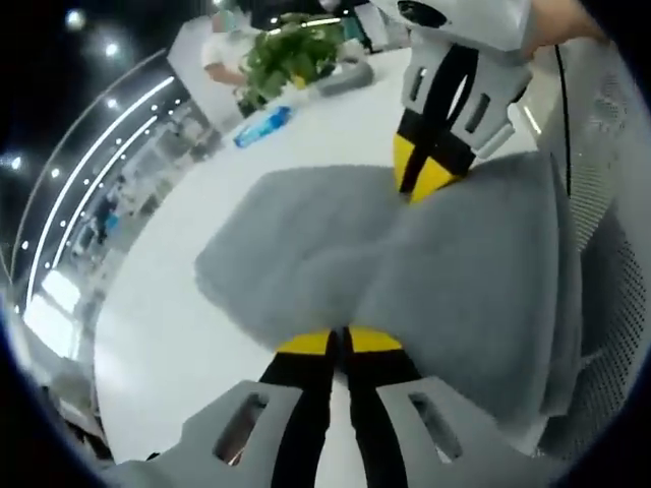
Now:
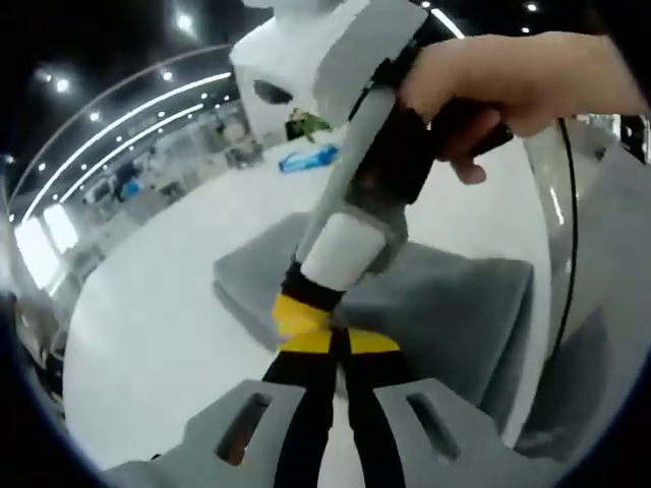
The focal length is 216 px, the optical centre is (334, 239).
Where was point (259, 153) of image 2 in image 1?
[219, 139]
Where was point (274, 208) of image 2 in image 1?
[238, 185]
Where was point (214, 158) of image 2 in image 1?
[180, 162]
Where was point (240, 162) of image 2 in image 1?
[203, 154]
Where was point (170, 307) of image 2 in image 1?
[165, 320]
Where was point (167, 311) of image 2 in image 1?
[164, 325]
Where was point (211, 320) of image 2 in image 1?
[200, 319]
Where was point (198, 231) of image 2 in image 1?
[176, 235]
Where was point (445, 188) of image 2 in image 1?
hidden
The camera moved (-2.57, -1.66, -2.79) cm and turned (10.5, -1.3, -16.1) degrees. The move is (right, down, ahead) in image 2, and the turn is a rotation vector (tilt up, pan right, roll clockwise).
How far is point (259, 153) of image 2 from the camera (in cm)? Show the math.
Same point in image 1: (219, 139)
Lens distortion: too large to triangulate
Depth by eye ≈ 85.6 cm
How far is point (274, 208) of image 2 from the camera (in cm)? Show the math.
Same point in image 1: (238, 185)
Lens distortion: too large to triangulate
Depth by eye ≈ 42.6 cm
